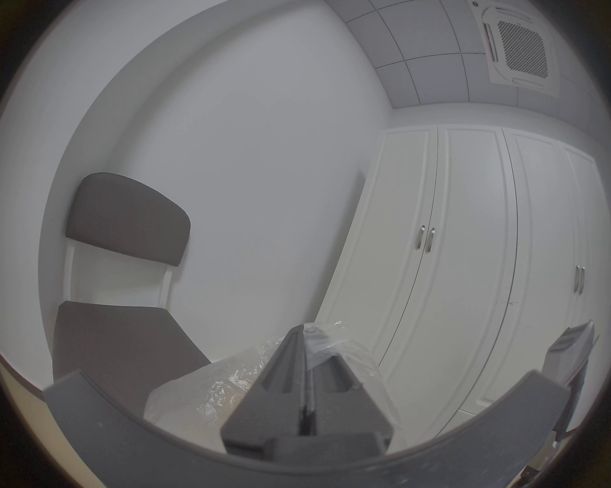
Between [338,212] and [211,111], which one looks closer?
[211,111]

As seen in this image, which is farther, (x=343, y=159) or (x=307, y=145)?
(x=343, y=159)

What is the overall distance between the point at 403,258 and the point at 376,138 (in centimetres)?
127.7

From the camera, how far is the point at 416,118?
1.353m

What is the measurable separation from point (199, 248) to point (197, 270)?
9.3cm

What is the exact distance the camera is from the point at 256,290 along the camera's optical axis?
0.804 m

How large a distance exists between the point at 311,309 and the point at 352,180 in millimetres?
1004

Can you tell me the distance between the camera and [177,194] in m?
0.476

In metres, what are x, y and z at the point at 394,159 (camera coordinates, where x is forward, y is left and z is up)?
(0.823, -0.521, 0.496)

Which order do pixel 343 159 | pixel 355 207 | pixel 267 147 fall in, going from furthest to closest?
pixel 355 207, pixel 343 159, pixel 267 147

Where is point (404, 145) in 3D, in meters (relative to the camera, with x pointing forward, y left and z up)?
(0.798, -0.596, 0.599)

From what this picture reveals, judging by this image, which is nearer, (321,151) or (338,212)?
(321,151)

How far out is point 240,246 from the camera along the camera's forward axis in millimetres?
697

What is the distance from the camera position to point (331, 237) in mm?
1131

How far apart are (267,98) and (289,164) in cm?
35.0

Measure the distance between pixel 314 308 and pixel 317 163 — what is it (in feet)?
3.264

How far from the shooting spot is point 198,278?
0.590m

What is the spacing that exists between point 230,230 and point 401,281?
75.6cm

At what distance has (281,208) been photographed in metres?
0.803

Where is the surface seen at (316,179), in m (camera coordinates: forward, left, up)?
(0.923, -0.063, 0.379)

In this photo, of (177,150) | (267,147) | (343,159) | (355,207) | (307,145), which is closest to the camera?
(177,150)

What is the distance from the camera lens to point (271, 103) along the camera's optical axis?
0.619 metres

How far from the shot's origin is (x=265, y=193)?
0.726 meters
